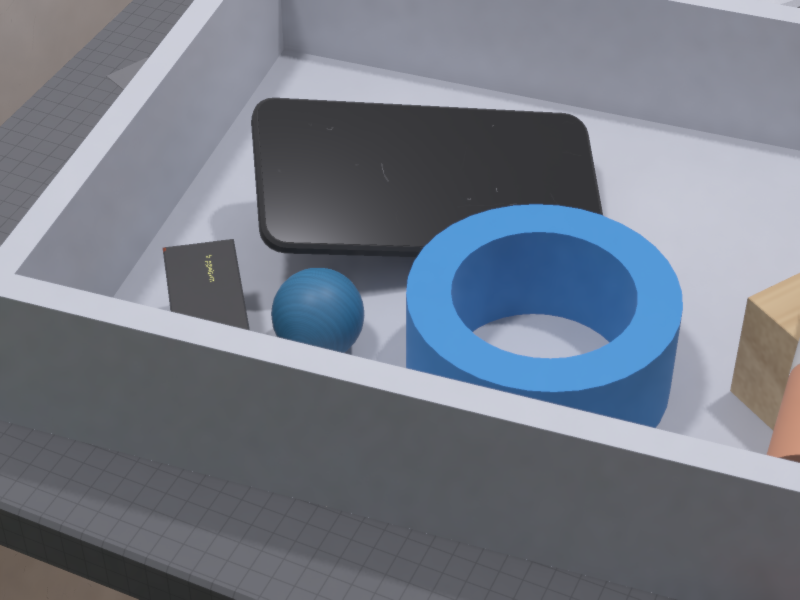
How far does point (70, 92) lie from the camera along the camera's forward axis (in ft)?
2.857

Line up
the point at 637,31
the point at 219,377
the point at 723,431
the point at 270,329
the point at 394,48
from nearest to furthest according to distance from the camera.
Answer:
the point at 219,377
the point at 723,431
the point at 270,329
the point at 637,31
the point at 394,48

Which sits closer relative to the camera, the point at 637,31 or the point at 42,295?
the point at 42,295

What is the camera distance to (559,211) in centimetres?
71.9

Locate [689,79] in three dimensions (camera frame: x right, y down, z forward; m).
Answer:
(0.142, -0.108, 0.821)

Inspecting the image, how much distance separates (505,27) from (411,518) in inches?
11.54

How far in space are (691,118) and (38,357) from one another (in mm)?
356

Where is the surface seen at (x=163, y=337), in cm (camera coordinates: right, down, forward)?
(-8.9, 1.4, 62.9)

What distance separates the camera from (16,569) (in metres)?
1.210

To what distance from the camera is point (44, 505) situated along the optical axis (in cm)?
66.6

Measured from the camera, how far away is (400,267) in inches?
30.10

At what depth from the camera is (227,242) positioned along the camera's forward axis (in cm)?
72.4

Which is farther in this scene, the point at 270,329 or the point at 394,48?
the point at 394,48

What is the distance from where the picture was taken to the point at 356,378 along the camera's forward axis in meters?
0.612

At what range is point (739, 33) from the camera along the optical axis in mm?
795

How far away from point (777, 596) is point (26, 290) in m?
0.306

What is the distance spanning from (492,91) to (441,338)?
0.239m
